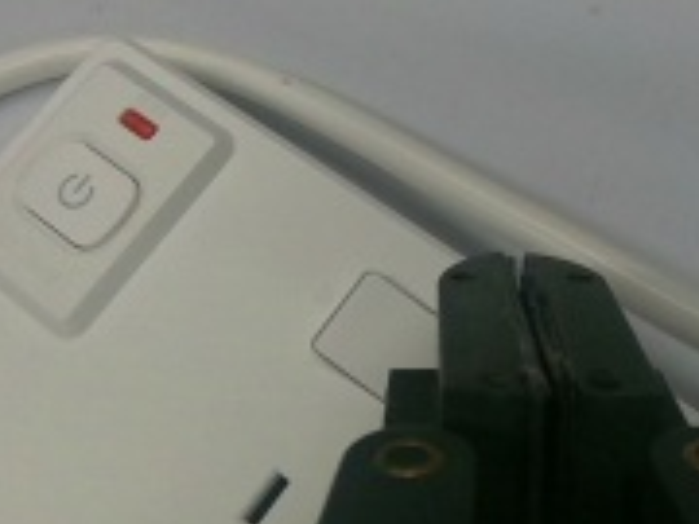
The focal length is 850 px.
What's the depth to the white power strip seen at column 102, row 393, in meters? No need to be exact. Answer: 0.12 meters
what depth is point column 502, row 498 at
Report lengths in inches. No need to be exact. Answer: 3 inches
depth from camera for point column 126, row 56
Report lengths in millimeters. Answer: 143 millimeters
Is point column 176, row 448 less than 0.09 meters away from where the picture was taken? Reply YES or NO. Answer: NO
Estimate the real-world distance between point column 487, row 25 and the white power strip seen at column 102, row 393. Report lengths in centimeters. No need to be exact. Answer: 9 centimeters
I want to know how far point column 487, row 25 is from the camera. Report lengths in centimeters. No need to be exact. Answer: 16 centimeters
